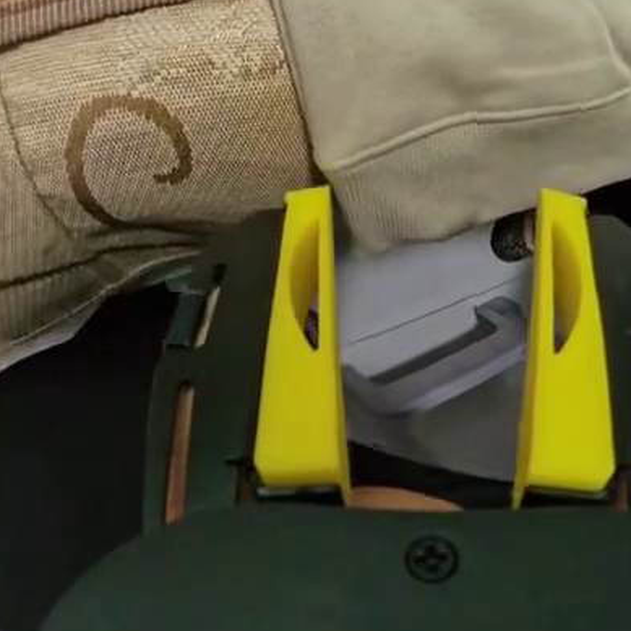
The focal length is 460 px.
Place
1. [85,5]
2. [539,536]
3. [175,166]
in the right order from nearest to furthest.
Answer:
[539,536]
[85,5]
[175,166]

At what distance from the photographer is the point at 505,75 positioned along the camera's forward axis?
0.191 m

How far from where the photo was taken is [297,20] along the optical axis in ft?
0.569

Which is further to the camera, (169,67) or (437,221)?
(437,221)

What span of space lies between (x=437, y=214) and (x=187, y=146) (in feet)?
0.439

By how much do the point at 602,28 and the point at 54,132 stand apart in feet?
0.978

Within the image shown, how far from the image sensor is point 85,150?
0.188 m

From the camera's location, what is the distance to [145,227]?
0.784 feet

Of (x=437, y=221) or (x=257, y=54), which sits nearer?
(x=257, y=54)

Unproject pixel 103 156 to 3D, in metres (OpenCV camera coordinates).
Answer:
(-0.099, -0.065, 0.192)

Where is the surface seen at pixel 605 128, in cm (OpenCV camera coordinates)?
(16.7, -10.4, 21.3)

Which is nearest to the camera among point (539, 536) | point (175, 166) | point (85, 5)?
point (539, 536)

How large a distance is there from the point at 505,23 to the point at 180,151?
0.569 feet

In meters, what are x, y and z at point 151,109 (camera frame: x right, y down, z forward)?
(-0.075, -0.084, 0.184)

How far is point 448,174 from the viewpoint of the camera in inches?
8.63

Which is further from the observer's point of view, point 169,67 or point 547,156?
point 547,156

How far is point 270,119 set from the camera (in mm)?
201

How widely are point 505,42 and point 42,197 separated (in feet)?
0.788

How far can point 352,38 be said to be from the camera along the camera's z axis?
0.176 meters

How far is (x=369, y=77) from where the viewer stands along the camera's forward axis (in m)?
0.184

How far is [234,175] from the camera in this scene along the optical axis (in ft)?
0.726

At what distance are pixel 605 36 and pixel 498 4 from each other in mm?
80
